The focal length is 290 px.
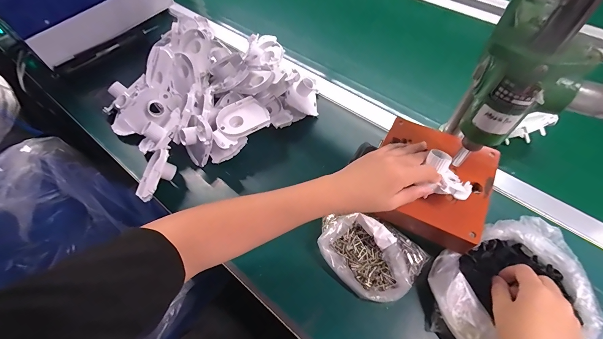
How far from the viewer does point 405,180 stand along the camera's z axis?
313mm

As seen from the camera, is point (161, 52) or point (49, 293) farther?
point (161, 52)

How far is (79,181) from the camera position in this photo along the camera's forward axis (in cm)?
66.3

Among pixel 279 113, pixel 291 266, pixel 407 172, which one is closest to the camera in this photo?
pixel 407 172

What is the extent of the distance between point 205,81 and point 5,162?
528 millimetres

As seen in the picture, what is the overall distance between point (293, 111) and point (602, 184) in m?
1.017

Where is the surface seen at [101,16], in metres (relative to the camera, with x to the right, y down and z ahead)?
(-0.425, -0.324, 0.607)

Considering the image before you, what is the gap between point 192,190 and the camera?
1.559ft

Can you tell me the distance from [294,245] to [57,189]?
0.714 m

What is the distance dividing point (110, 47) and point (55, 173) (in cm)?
33.5

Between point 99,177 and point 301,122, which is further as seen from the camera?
point 99,177

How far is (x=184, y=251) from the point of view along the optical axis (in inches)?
12.48

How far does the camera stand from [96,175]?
647 millimetres

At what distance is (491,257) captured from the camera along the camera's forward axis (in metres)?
0.362

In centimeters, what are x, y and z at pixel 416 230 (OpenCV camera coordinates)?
(15.7, 8.3, 39.0)

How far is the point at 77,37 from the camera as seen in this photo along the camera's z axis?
1.965ft

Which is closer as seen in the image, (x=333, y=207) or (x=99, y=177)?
(x=333, y=207)

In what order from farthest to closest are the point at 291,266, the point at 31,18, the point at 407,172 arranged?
the point at 31,18, the point at 291,266, the point at 407,172

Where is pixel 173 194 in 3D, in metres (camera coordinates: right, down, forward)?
(-0.218, 0.043, 0.486)

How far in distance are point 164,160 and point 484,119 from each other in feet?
1.380

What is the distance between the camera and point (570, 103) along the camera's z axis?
0.817 ft

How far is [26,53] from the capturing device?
606mm

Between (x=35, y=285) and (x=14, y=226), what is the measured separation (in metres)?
0.688
